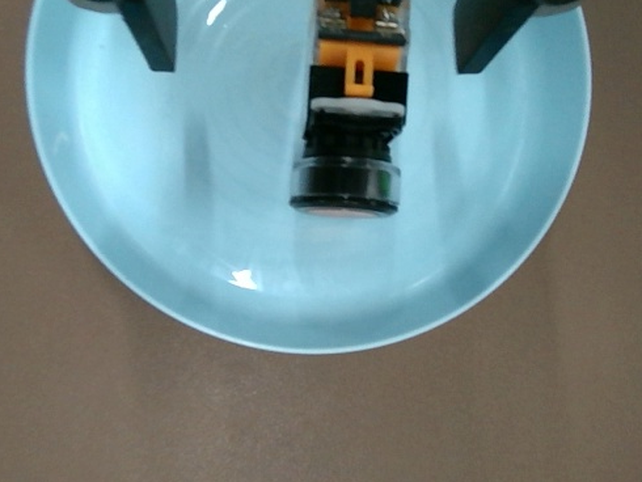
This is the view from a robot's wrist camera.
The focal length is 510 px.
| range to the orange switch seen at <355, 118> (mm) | 149 |
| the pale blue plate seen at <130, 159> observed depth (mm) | 171 |
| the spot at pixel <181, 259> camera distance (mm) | 170 |
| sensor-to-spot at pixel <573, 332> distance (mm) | 189 |
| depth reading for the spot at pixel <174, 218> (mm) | 172 |
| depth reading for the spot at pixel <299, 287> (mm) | 176 |
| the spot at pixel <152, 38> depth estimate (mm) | 127 |
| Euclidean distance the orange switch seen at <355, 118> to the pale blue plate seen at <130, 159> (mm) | 79 |
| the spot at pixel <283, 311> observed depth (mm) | 171 |
